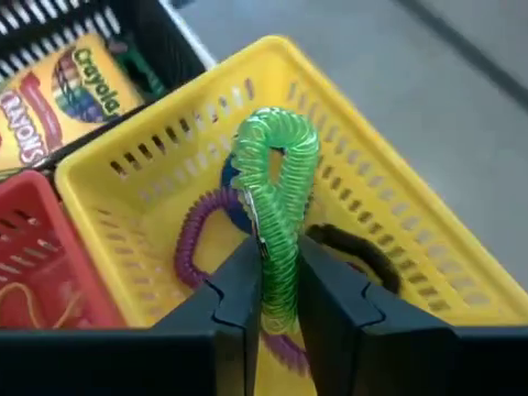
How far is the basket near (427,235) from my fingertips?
64 millimetres.
